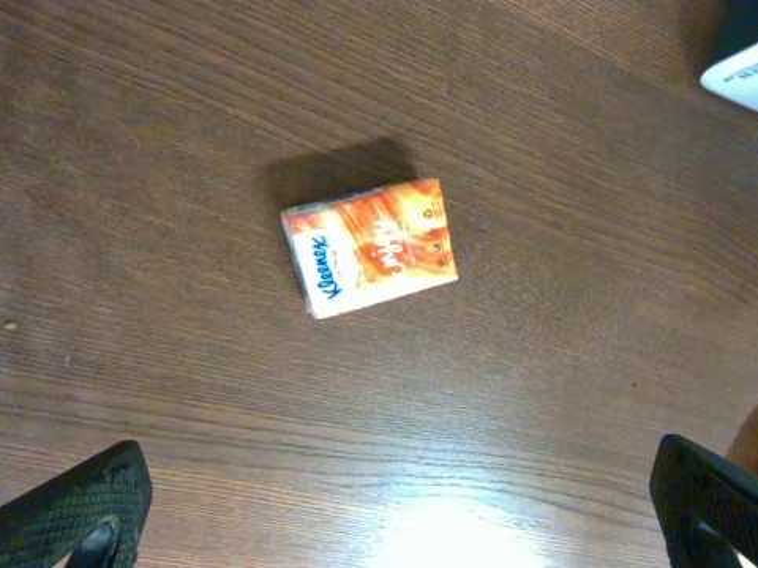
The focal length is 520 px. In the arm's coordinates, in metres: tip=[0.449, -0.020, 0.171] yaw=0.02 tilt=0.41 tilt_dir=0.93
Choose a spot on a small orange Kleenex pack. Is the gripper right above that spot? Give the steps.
Small orange Kleenex pack: at (368, 237)
Going straight down, the gripper lands at: (316, 315)
Error right in the picture ~ 0.025 m
Error up in the picture ~ 0.036 m
Picture right, in the arm's axes = (cos(yaw), sin(yaw)) = (cos(0.02), sin(0.02)) = (1.000, 0.020)
Picture up, in the arm's axes = (-sin(yaw), cos(yaw)) = (-0.020, 1.000)
Move = error right * picture right + error up * picture up = 0.025 * (1.000, 0.020) + 0.036 * (-0.020, 1.000) = (0.024, 0.036) m
New position = tip + move = (0.449, -0.020) + (0.024, 0.036) = (0.473, 0.016) m
Length of the move = sqrt(0.024**2 + 0.036**2) = 0.043 m
Lined up (within 0.02 m)? 0.043 >= 0.02, so no
